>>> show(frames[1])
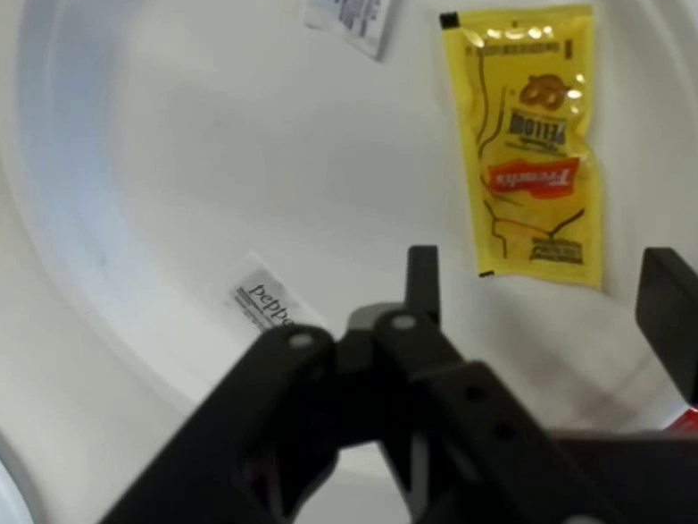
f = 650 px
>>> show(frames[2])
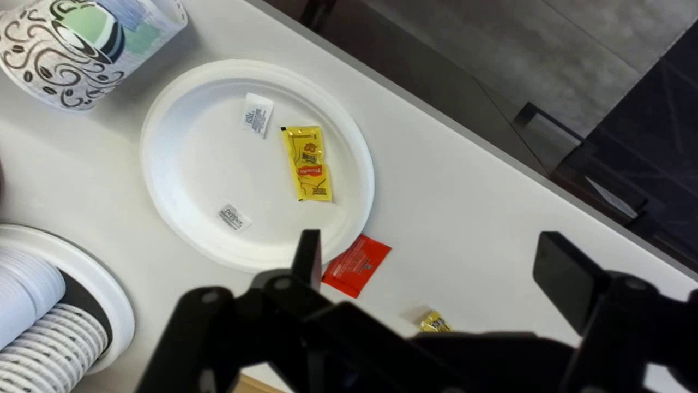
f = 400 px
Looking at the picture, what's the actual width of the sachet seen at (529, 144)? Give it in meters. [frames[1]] ~0.034m.
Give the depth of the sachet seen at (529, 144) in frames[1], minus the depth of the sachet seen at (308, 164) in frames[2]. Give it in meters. -0.212m.
